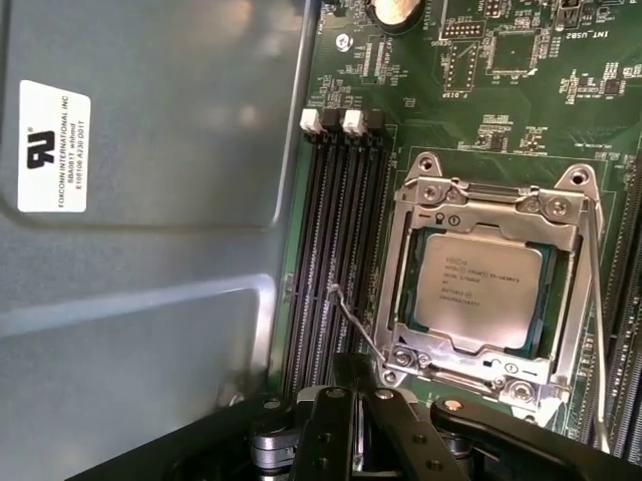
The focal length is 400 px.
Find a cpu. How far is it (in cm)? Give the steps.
Position in the image: (479, 290)
Endpoints: (418, 283), (536, 300)
Apparent size = sqrt((536 - 418)^2 + (300 - 283)^2) = 119 px
Actual size ≈ 4.3 cm
Distance = focal length * actual size / apparent size = 400 * 4.3 / 119 = 14.5 cm
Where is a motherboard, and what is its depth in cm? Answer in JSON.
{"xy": [522, 100], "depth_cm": 15.0}
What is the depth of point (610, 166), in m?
0.14
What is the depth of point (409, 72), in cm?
16.8
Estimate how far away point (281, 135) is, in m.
0.18
